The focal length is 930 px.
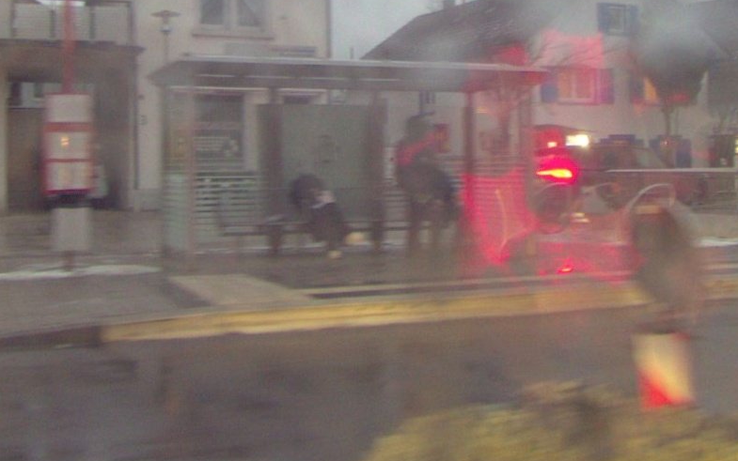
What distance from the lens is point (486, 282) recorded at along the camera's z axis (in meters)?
8.93

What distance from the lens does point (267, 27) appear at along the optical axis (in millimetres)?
25065

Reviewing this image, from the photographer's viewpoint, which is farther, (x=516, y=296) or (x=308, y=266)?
(x=308, y=266)

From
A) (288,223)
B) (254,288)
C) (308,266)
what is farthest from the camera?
(288,223)

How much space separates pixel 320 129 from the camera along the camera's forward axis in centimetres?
1260

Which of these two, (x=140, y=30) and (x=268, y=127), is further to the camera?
(x=140, y=30)

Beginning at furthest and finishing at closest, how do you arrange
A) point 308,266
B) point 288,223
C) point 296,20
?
point 296,20
point 288,223
point 308,266

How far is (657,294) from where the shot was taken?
945cm

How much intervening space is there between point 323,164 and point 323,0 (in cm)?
1418

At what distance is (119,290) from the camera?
8.31 meters

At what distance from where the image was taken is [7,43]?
69.7 feet

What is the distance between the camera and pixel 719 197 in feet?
60.8

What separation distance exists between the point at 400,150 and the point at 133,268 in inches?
145

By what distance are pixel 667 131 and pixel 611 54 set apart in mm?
3564

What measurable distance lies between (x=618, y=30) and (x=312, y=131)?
22265 mm

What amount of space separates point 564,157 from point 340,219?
9.53 m

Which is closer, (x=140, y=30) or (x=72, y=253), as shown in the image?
(x=72, y=253)

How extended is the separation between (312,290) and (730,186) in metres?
9.20

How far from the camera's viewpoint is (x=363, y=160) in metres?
13.0

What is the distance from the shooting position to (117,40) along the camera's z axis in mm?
21693

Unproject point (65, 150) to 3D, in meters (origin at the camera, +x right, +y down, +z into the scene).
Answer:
(-3.40, -0.85, 10.07)

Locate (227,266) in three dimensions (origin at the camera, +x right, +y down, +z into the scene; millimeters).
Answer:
(-1585, 383, 10250)

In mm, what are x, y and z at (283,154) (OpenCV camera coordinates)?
(-1170, -994, 12497)
